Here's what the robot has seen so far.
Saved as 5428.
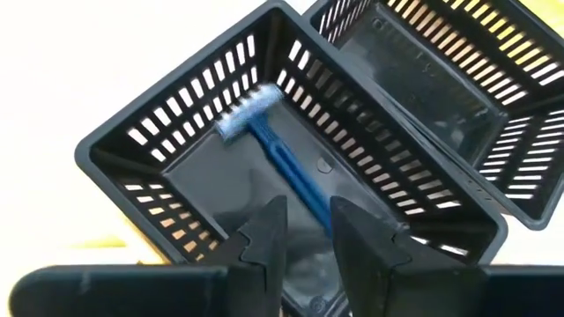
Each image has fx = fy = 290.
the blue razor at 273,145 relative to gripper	16 millimeters to the left, then 7 millimeters up, then 61 millimeters forward.
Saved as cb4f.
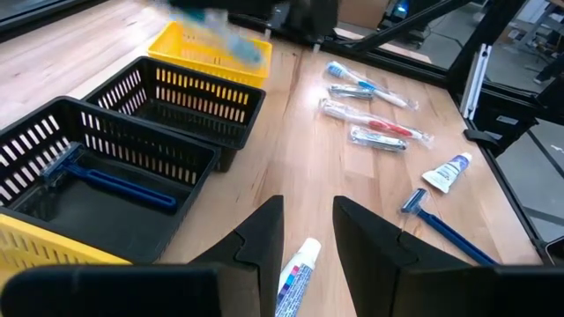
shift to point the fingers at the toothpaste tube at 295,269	1 millimeter to the left, then 105 millimeters down.
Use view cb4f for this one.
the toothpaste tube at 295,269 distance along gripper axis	90 millimeters.
